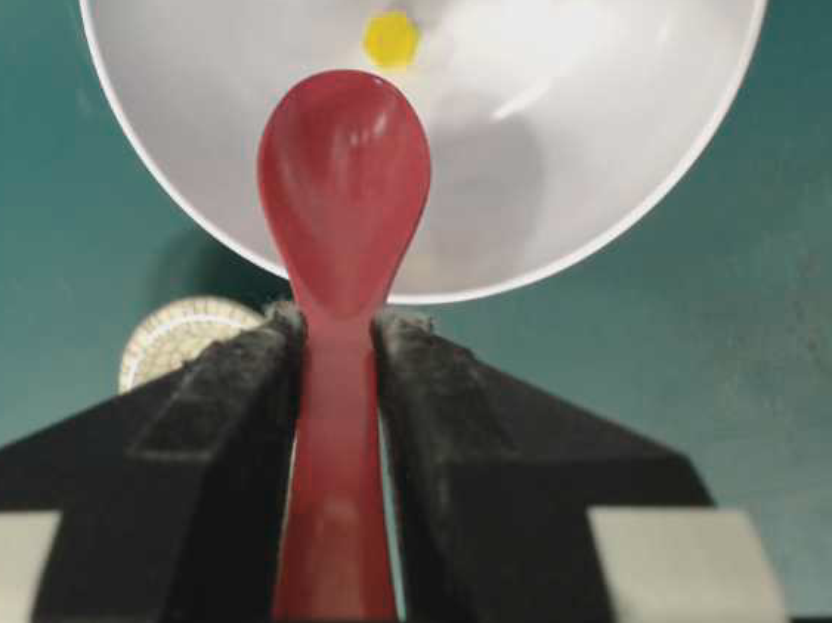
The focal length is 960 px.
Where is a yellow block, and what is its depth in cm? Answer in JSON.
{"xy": [389, 36], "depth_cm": 24.6}
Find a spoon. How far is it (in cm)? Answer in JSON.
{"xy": [342, 219], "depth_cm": 16.7}
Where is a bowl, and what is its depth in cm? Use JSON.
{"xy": [625, 189], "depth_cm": 20.9}
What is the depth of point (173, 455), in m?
0.089
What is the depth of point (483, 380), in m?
0.114
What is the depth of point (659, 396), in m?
0.280
